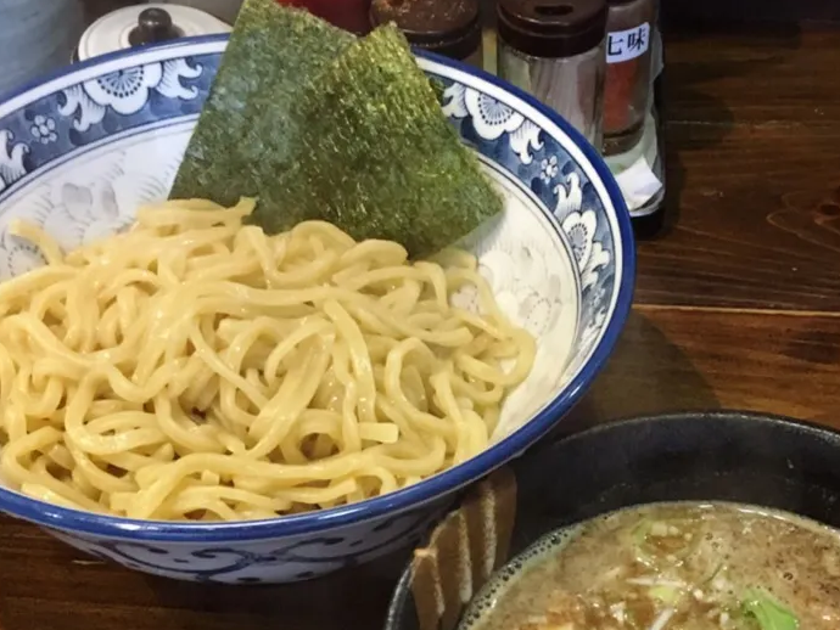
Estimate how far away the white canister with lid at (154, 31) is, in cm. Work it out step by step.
Opposite edges: (77, 54), (230, 26)
Real span ≈ 6.3 cm
Span in the image = √((230 - 77)² + (54 - 26)²) = 156 px
Focal length ≈ 1510 px
Distance from the camera = focal length × real span / span in the image = 1510 × 6.3 / 156 = 61.0 cm
